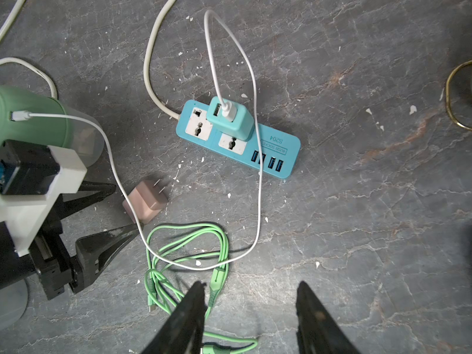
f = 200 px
The lateral move that lines the hand up with the teal power strip seen at (195, 129) is 7.6 centimeters left.
To be level with the teal power strip seen at (195, 129), the gripper must still advance 19.2 centimeters.
